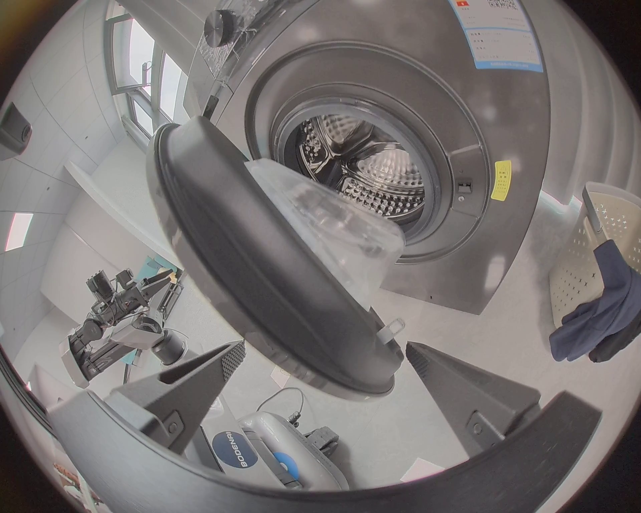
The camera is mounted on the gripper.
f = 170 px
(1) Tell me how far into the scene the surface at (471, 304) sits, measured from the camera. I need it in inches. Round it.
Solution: 15 inches
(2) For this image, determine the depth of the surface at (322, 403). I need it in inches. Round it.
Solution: 20 inches
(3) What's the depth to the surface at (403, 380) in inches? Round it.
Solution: 17 inches
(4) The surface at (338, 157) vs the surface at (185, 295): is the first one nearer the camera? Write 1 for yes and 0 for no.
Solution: 1
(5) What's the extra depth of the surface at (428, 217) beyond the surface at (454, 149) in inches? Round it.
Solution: 4 inches
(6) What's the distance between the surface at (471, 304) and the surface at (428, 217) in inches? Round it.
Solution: 13 inches
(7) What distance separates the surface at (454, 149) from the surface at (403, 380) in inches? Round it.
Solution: 23 inches
